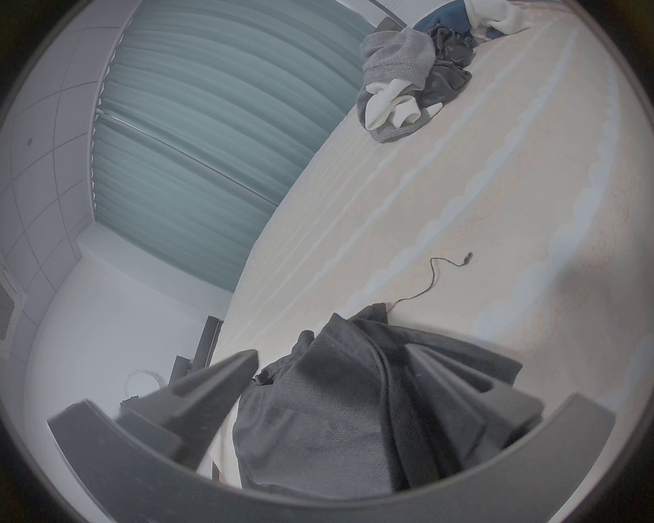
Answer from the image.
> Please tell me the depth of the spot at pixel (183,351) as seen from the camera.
171.6 cm
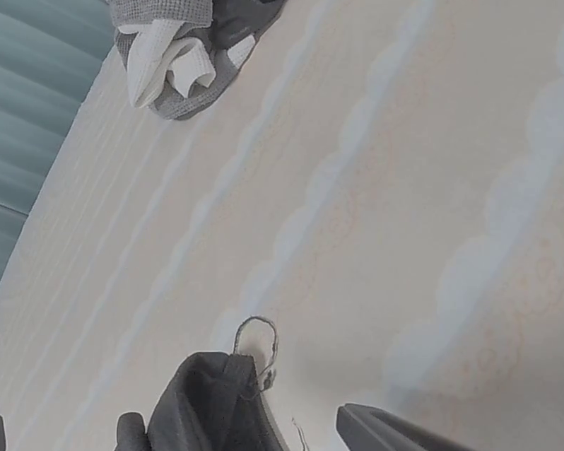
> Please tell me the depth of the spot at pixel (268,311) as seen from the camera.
16.1 cm
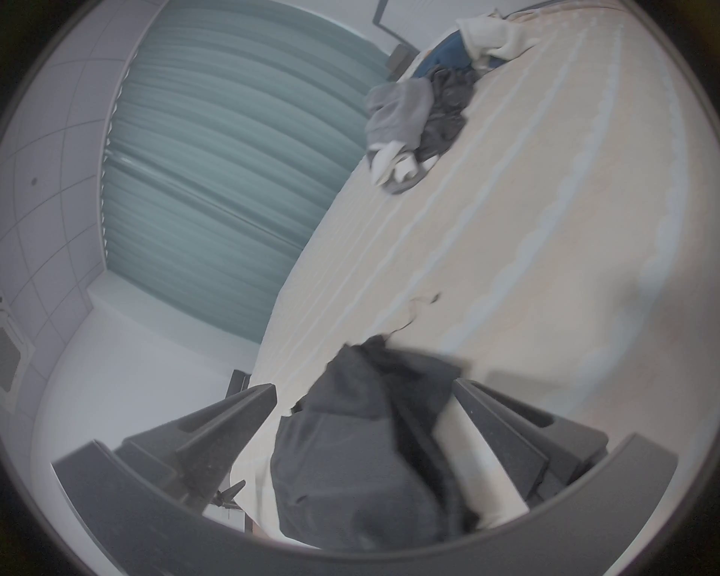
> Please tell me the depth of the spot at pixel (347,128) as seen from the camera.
115.4 cm
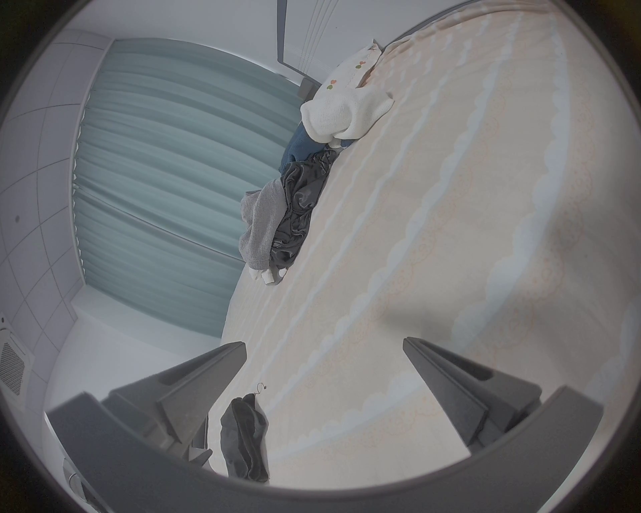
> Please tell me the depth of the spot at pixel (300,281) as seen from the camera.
28.3 cm
